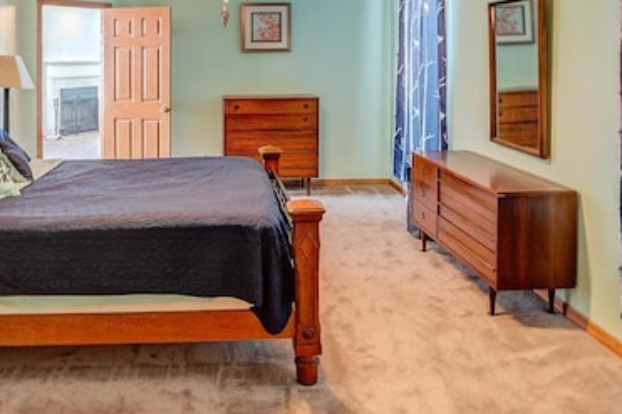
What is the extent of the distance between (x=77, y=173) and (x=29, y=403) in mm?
1903

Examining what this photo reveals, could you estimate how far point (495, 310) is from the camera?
4445mm

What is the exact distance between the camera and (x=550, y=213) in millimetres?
4238

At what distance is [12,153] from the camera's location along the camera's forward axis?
15.1 feet

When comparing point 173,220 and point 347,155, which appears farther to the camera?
point 347,155

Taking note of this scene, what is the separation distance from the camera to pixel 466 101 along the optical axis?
612 cm

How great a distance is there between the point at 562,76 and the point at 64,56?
8.95 m

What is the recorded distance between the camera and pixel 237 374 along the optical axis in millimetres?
3540

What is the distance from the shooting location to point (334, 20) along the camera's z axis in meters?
8.56

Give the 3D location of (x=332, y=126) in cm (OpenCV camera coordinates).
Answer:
(24, -89, 871)

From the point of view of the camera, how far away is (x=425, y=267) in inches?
212

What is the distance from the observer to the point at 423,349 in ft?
12.7

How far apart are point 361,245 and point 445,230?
36.7 inches

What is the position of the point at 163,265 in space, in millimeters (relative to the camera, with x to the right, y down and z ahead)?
(-628, 249, 3333)

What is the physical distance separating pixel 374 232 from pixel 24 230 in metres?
3.59

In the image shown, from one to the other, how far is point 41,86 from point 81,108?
4756mm

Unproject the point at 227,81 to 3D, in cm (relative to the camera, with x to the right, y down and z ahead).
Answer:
(-92, -137, 852)

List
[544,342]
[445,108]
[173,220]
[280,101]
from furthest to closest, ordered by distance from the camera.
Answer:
[280,101] → [445,108] → [544,342] → [173,220]

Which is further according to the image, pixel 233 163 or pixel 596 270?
pixel 233 163

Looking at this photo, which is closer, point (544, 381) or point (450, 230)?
point (544, 381)

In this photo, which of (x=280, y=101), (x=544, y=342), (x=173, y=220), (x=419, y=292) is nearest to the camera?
(x=173, y=220)

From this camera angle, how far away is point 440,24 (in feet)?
21.1

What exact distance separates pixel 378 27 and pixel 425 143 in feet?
7.29
